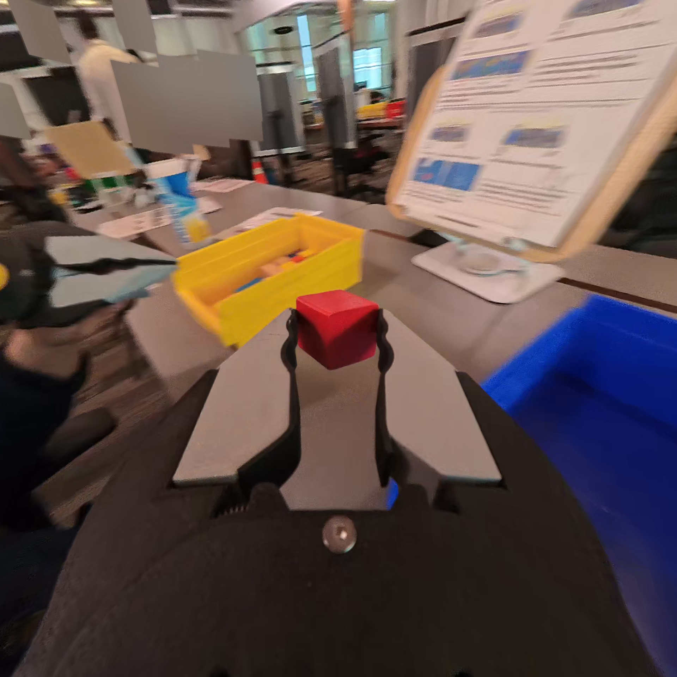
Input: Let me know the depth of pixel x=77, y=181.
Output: 240.1 centimetres
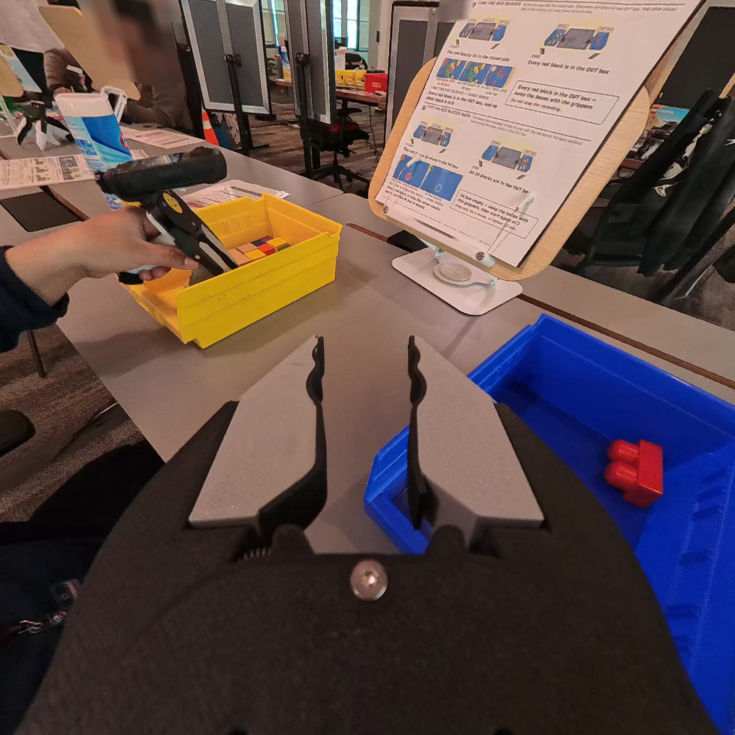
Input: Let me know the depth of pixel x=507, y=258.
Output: 41.2 centimetres
